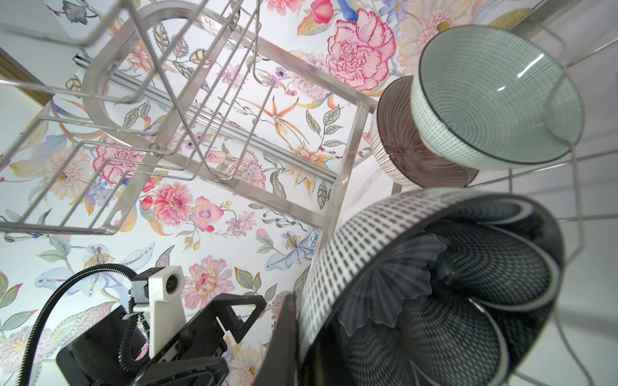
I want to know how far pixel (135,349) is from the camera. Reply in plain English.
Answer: The photo places pixel (135,349) at a depth of 26.5cm.
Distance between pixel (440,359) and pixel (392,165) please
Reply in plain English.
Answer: Going straight from pixel (440,359) to pixel (392,165) covers 12.6cm.
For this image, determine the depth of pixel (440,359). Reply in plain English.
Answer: The distance from the camera to pixel (440,359) is 11.0cm.
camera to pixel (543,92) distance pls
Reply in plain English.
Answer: From the viewpoint of this photo, pixel (543,92) is 16.3cm away.
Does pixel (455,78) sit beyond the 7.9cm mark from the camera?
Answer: Yes.
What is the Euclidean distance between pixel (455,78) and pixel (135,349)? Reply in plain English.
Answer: Straight-line distance, pixel (455,78) to pixel (135,349): 44.6cm.
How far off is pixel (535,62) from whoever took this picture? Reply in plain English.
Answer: Pixel (535,62) is at a depth of 16.5cm.
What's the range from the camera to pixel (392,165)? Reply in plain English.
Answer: From where the picture was taken, pixel (392,165) is about 18.7cm away.
